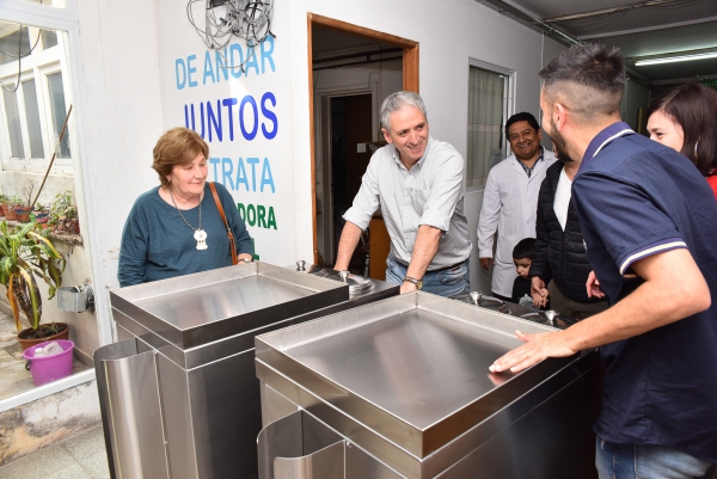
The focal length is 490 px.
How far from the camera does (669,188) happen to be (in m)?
0.90

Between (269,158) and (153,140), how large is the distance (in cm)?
89

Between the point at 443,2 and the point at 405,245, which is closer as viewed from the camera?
the point at 405,245

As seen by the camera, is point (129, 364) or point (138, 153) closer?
point (129, 364)

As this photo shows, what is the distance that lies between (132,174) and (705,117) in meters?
2.73

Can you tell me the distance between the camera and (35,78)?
2.67m

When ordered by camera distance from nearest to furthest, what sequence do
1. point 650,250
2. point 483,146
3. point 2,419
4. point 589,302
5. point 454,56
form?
point 650,250
point 589,302
point 2,419
point 454,56
point 483,146

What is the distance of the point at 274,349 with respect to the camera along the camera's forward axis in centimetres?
104

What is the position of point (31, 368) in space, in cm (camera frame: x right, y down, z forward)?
(-172, 68, 260)

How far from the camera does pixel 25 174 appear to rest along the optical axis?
2766 millimetres

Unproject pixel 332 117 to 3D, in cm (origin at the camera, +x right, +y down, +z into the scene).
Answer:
(-30, -142, 575)

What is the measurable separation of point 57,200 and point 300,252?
4.79ft

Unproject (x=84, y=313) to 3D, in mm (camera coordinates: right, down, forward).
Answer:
(-1594, 431, 2873)

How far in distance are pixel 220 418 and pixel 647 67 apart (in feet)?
30.2

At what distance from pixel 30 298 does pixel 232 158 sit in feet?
4.40

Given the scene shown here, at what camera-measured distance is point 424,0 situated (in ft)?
10.5

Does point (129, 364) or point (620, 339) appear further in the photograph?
point (129, 364)

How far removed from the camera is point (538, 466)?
3.43 ft

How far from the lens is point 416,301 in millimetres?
1393

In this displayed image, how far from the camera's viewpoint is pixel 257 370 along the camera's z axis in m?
1.11

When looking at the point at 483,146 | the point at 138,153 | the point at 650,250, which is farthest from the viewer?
the point at 483,146

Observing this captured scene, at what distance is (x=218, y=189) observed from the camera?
2115mm

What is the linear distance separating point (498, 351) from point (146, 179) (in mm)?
2485
